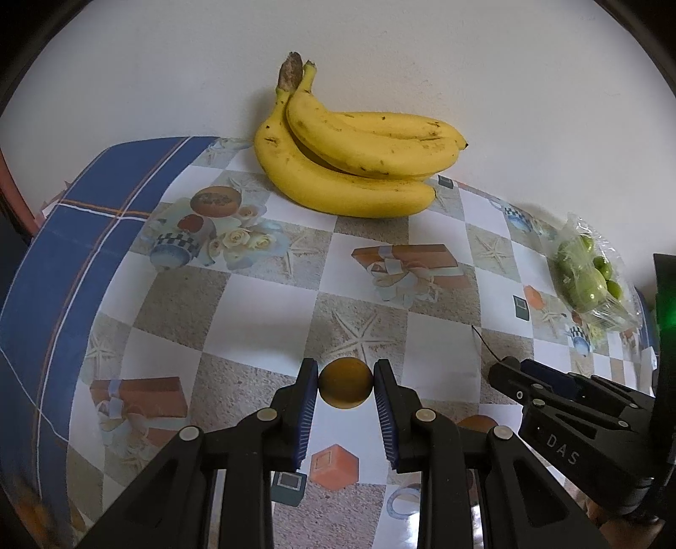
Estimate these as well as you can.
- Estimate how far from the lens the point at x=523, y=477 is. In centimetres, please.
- Approximately 4.8 cm.
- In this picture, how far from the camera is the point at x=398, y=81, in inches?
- Maybe 7.7 in.
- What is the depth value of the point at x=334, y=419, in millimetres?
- I'd estimate 149 mm.
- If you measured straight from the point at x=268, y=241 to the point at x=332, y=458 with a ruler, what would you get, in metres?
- It's about 0.166 m.
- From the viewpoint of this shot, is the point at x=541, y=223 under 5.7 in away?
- No
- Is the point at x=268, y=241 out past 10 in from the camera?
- No
